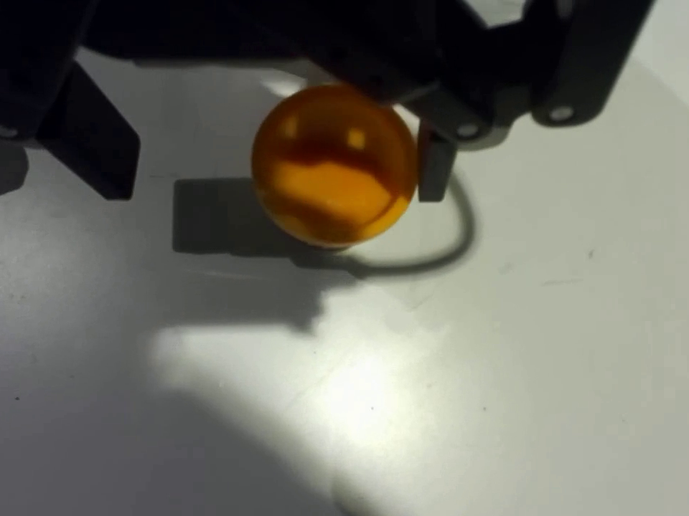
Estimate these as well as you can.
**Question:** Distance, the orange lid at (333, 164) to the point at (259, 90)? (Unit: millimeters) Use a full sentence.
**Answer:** In the real scene, the orange lid at (333, 164) and the point at (259, 90) are separated by 74 millimeters, point to point.

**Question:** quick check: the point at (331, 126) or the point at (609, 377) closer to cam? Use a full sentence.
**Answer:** Measured from the camera, the closer of the point at (331, 126) and the point at (609, 377) is the point at (331, 126).

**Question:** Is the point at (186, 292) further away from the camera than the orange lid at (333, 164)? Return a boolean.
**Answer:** True

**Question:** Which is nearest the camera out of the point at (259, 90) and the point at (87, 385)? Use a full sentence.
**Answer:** Looking at the point at (259, 90) and the point at (87, 385), what sits nearer the lens is the point at (87, 385).

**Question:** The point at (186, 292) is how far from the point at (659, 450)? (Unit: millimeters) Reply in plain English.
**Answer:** Straight-line distance, the point at (659, 450) to the point at (186, 292): 199 millimeters.

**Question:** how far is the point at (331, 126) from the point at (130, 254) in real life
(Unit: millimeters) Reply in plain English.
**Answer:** Straight-line distance, the point at (130, 254) to the point at (331, 126): 93 millimeters.

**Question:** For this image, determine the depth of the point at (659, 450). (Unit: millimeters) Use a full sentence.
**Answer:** Seen from the camera, the point at (659, 450) lies at a depth of 208 millimeters.

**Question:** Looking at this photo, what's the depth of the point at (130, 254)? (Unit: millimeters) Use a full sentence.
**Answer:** From where the picture was taken, the point at (130, 254) is about 203 millimeters away.

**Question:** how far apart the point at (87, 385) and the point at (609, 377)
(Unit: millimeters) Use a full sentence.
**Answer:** In the real scene, the point at (87, 385) and the point at (609, 377) are separated by 202 millimeters, point to point.

